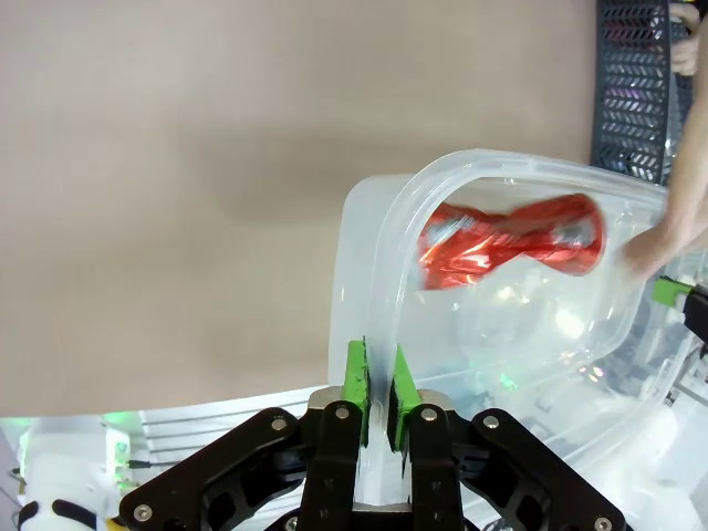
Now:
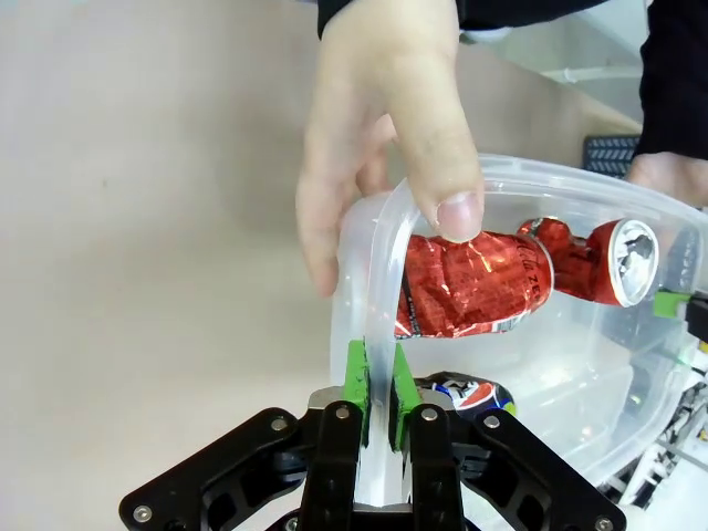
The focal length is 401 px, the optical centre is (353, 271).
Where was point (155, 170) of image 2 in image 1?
out of view
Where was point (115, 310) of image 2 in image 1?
[120, 65]
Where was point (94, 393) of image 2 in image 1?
[77, 172]
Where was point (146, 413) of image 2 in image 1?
[135, 199]
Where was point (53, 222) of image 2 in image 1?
out of view
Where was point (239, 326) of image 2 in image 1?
[258, 91]
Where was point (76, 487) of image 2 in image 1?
[38, 319]
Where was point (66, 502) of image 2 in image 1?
[25, 346]
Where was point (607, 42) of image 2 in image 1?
out of view
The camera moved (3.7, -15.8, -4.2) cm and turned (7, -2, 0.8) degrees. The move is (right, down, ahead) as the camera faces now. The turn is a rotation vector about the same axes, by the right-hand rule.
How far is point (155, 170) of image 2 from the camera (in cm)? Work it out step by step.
Same point in image 1: out of view, so can't triangulate
Estimated depth ≈ 29.6 cm
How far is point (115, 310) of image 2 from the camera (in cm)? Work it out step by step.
Same point in image 1: (120, 65)
Lens distortion: too large to triangulate
Estimated depth ≈ 30.8 cm
